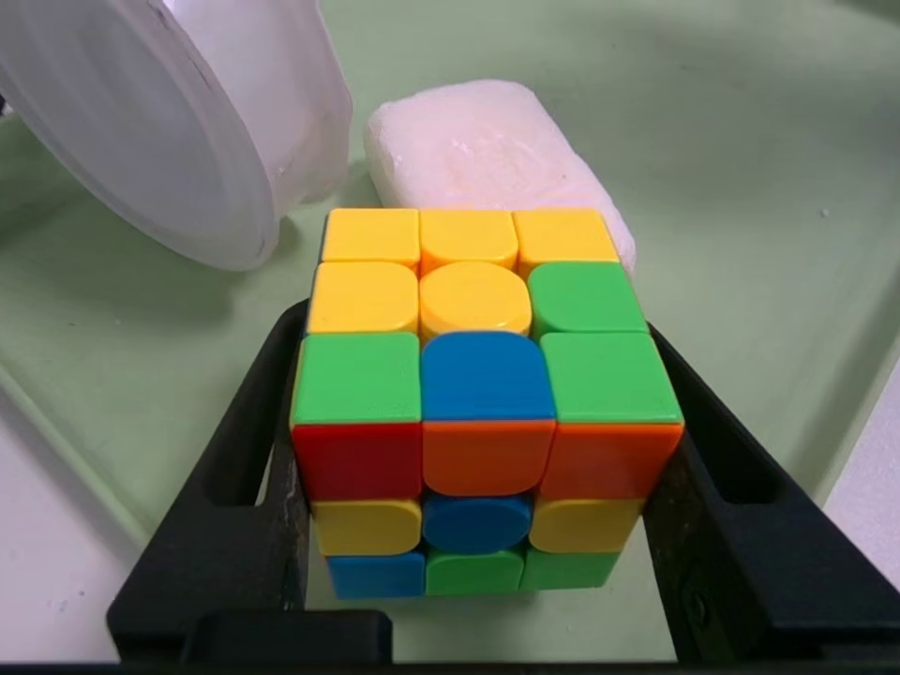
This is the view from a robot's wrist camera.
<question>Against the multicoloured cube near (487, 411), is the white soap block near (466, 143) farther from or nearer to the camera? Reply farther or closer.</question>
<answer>Farther.</answer>
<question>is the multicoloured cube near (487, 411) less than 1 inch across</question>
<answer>No.</answer>
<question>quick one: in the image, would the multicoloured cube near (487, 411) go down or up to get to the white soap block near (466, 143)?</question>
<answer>Up.</answer>
